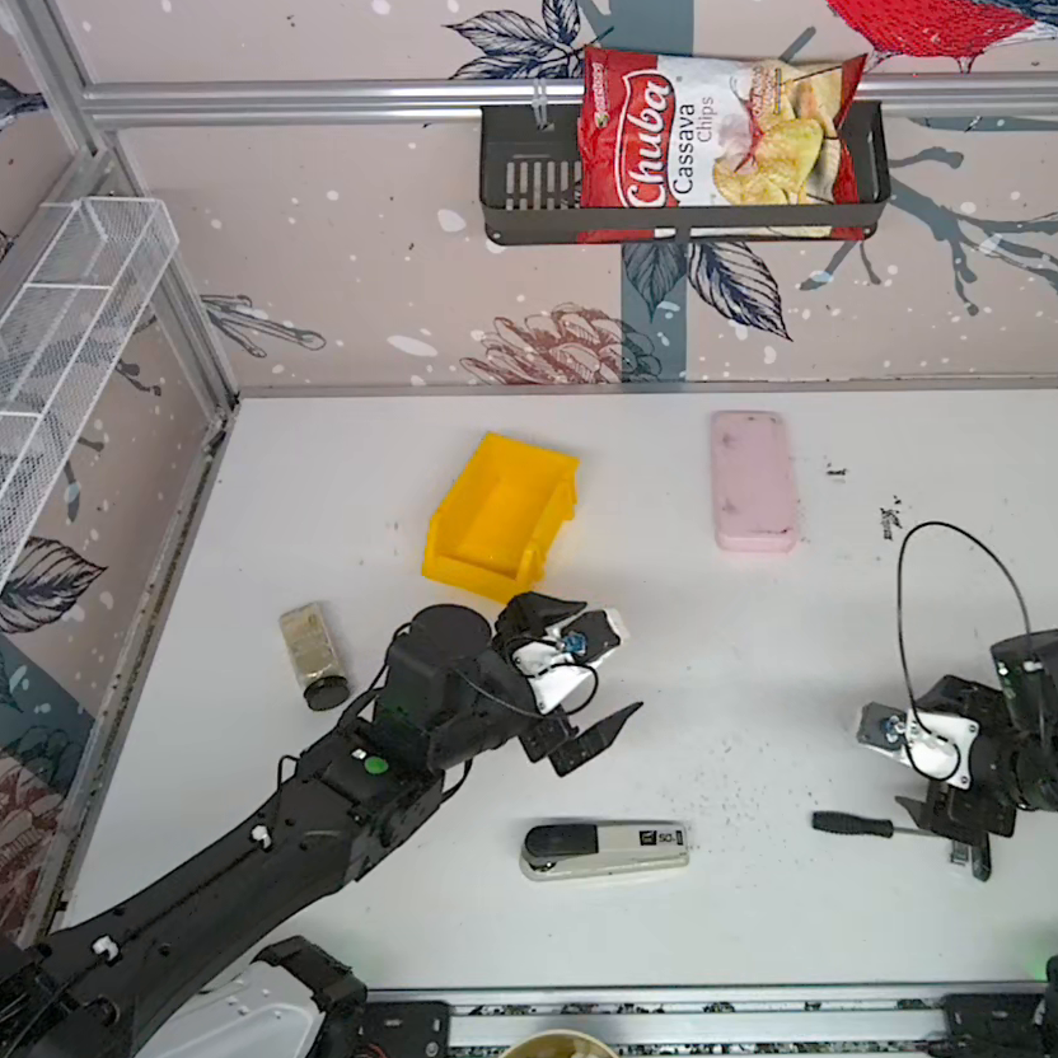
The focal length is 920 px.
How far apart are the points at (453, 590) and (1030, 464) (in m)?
0.726
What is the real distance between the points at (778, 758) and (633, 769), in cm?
14.3
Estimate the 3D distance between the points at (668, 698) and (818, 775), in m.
0.170
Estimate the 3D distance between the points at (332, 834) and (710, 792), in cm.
43.3
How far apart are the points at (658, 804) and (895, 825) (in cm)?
22.2
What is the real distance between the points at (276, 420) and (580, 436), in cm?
40.6
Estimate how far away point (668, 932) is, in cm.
81.7
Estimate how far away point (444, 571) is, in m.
1.015
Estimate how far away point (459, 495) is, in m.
1.044
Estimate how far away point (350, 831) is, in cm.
56.3
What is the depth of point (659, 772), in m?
0.902
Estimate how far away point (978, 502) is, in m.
1.108
